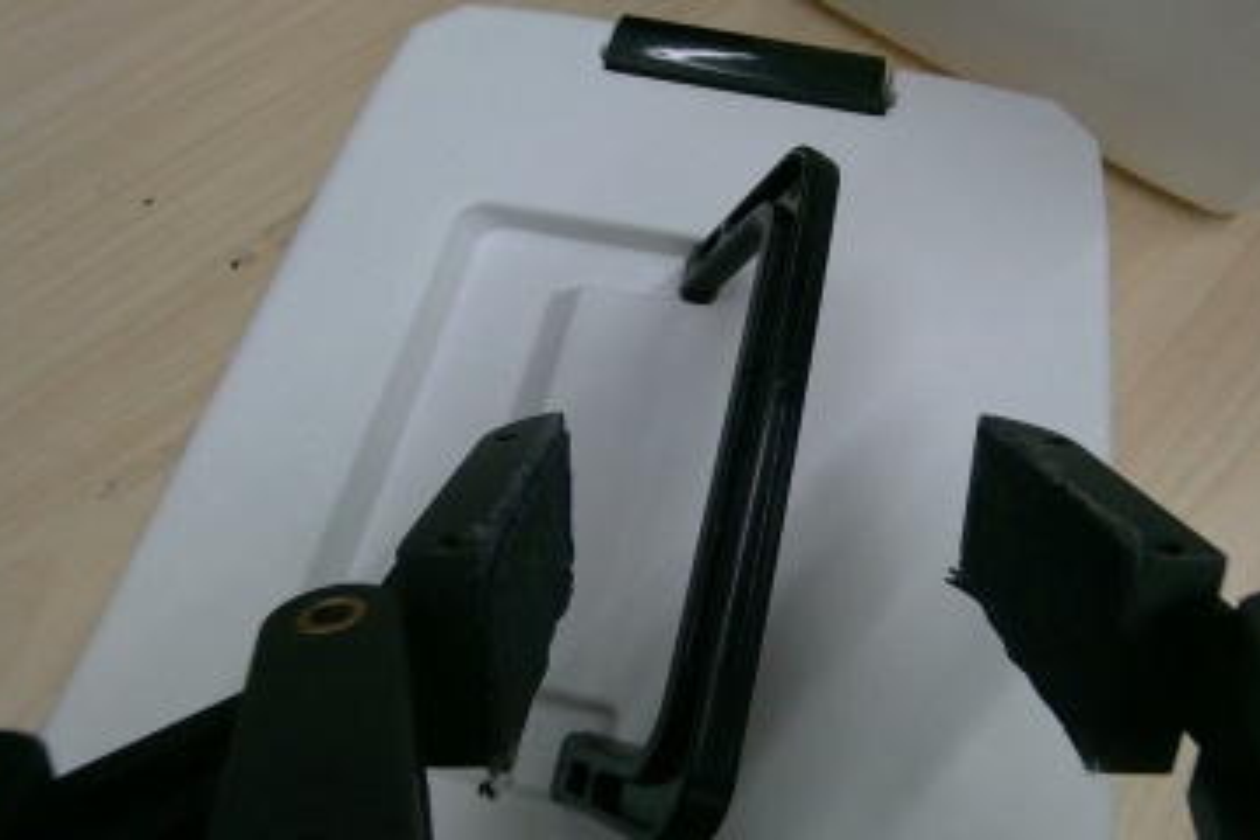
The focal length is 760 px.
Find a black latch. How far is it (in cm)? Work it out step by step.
Position in the image: (750, 61)
Edges: (609, 40), (891, 89)
Size in the image = √((891 − 609)² + (89 − 40)²) = 286 px
True size ≈ 7.1 cm
Distance = focal length × true size / size in the image = 760 × 7.1 / 286 = 18.9 cm
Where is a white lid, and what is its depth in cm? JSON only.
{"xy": [978, 264], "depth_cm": 17.0}
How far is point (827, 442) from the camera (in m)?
0.15
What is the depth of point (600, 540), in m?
0.14
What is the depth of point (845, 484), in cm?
15.1
